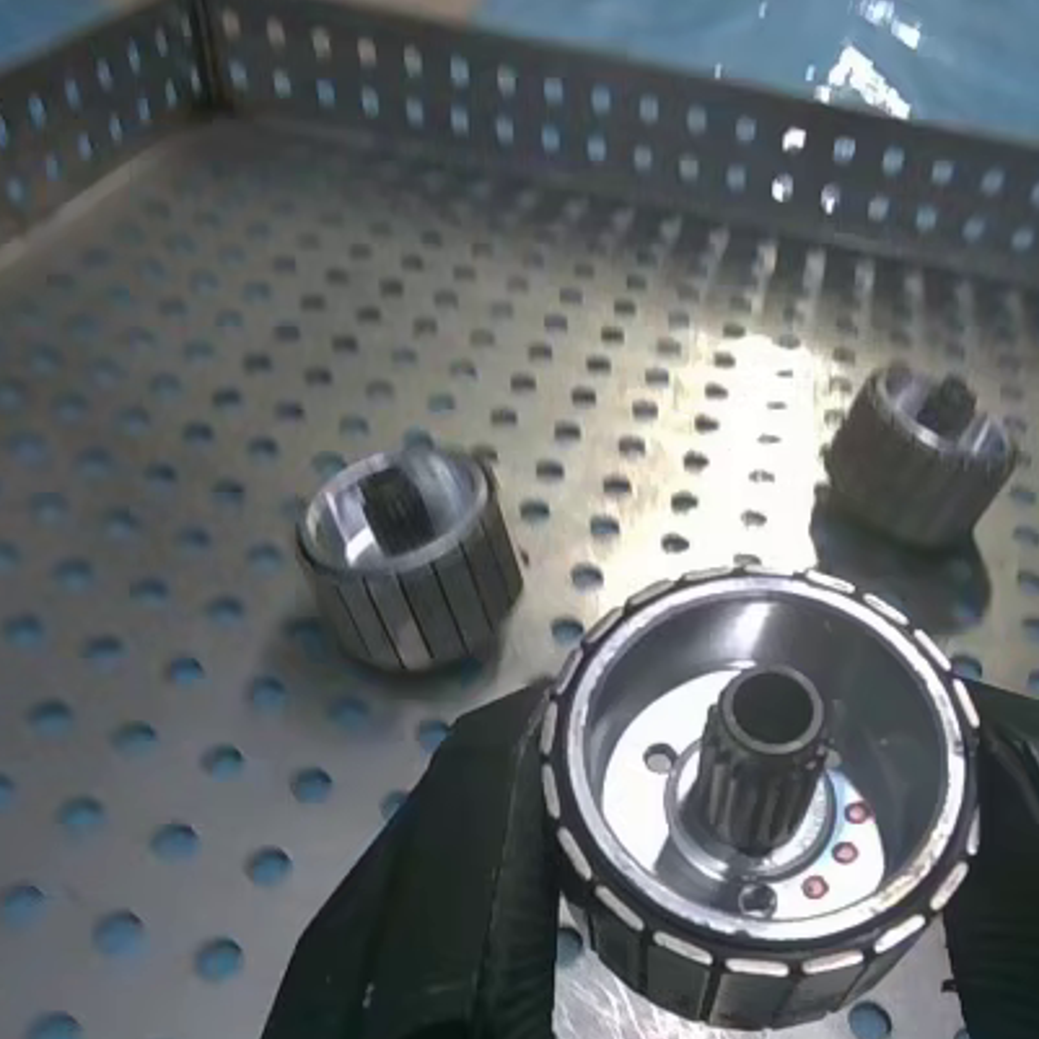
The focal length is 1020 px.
The metal roller seen at (405, 545): how wide?
A) 2.0 cm
B) 3.5 cm
B
How far away does the metal roller seen at (405, 545) sit from the point where this was shot?
A) 18.8 cm
B) 11.3 cm
A
